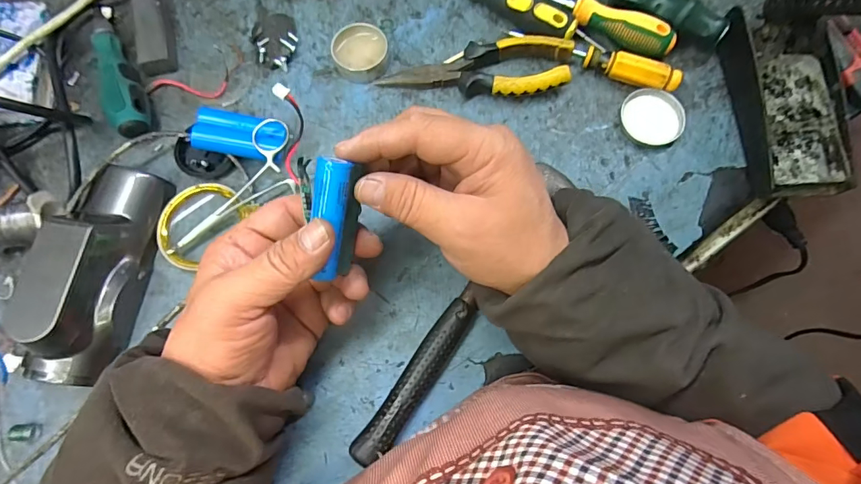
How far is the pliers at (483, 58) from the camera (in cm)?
38.5
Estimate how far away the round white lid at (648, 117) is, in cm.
38.8
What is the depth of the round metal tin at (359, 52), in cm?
39.0
